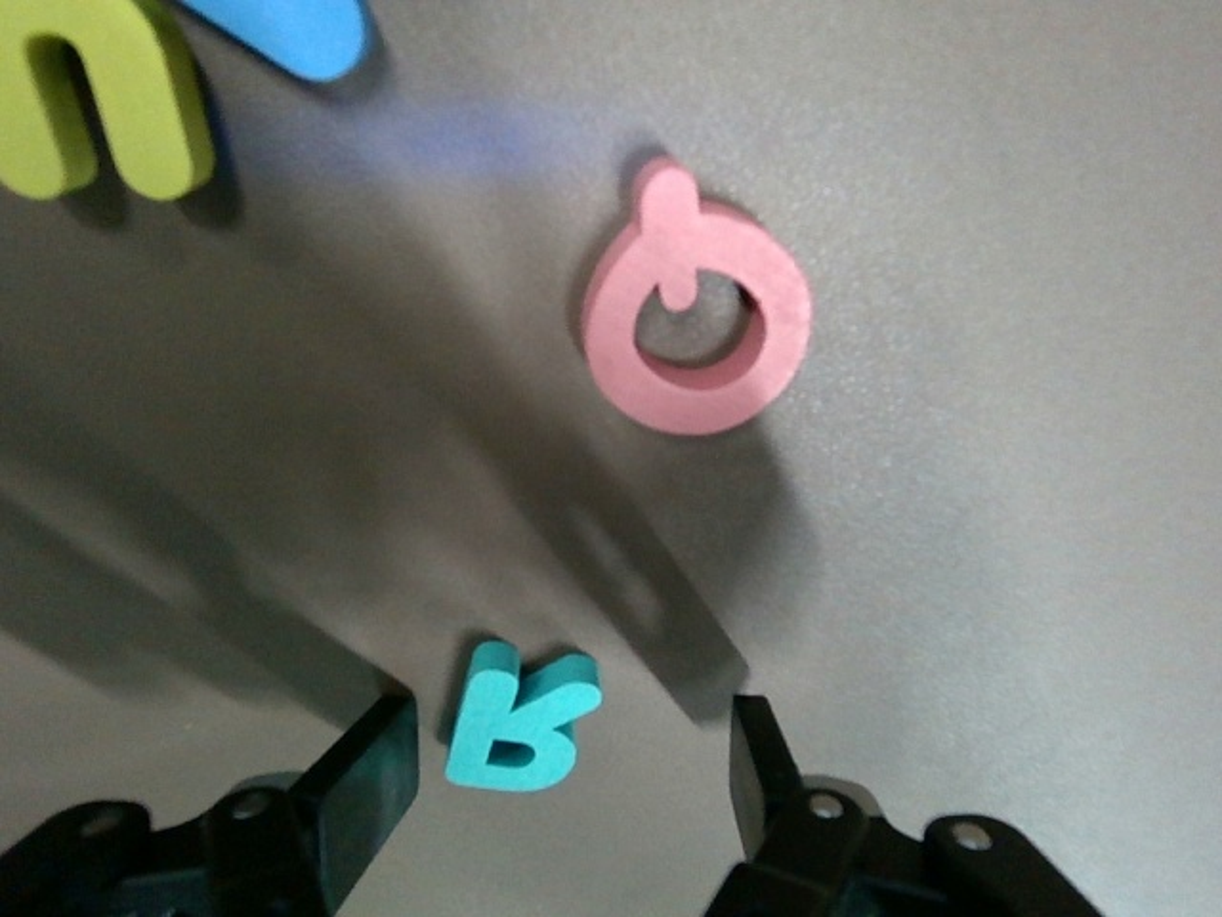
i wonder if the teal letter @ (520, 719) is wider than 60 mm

No

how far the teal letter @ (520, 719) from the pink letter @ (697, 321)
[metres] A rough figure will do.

0.08 m

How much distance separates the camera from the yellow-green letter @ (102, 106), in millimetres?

84 mm

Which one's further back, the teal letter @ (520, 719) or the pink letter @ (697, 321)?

The teal letter

